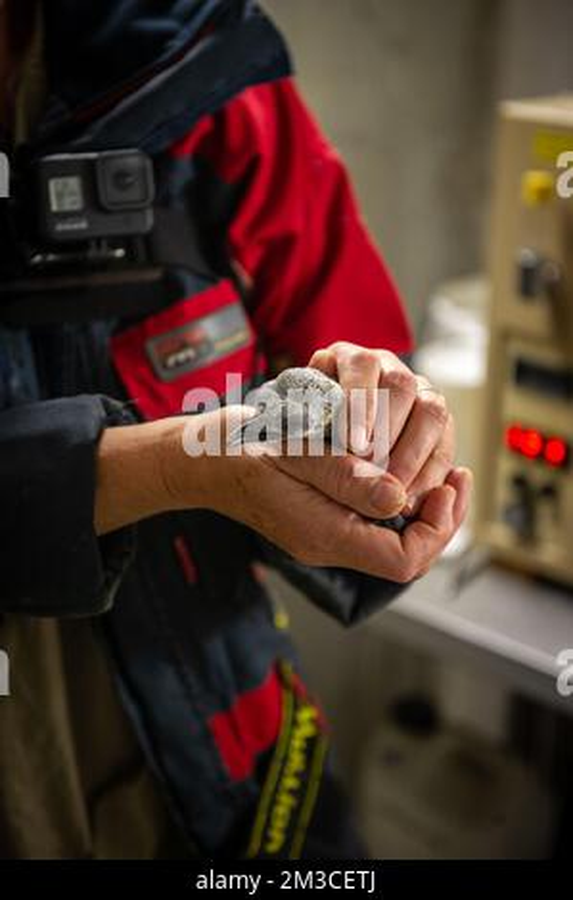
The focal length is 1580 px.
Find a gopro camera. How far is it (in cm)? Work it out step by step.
Position in the image: (94, 196)
Endpoints: (37, 205), (154, 186)
Size in the image = sqrt((154 - 37)**2 + (205 - 186)**2) = 119 px
Physical size ~ 7.0 cm
Depth = focal length * physical size / size in the image = 1580 * 7.0 / 119 = 92.9 cm
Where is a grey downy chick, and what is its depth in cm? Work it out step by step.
Position in the image: (299, 414)
Endpoints: (261, 385), (407, 519)
Size in the image = sqrt((407 - 261)**2 + (519 - 385)**2) = 198 px
Physical size ~ 10.4 cm
Depth = focal length * physical size / size in the image = 1580 * 10.4 / 198 = 83.0 cm
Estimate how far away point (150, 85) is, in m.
0.981
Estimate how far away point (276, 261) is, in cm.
110.8
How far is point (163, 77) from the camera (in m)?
0.985
